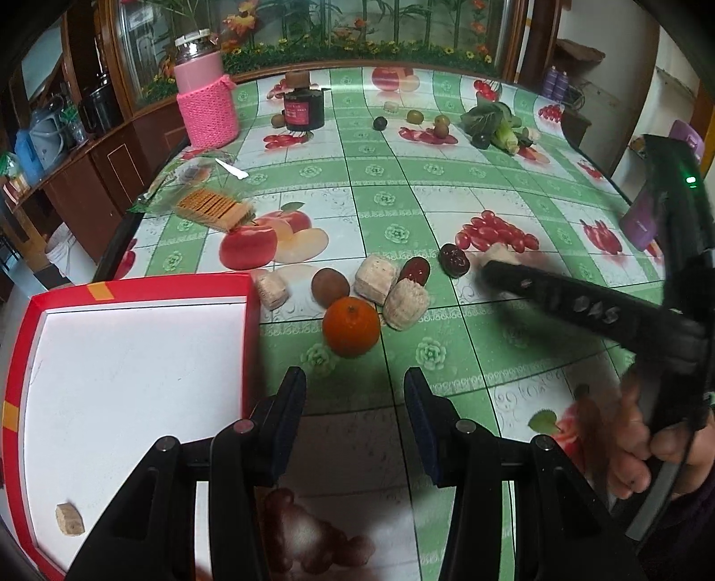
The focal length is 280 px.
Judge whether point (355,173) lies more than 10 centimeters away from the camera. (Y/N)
Y.
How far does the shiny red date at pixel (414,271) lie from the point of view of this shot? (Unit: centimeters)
Roughly 18 centimeters.
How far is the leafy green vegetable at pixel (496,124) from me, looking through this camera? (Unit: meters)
Roughly 0.30 meters.
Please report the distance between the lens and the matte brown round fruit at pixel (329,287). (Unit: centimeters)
Roughly 16 centimeters.
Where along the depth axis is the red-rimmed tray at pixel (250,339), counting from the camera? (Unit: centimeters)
Roughly 14 centimeters.
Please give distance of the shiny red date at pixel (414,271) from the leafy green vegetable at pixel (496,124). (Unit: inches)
Roughly 12 inches.
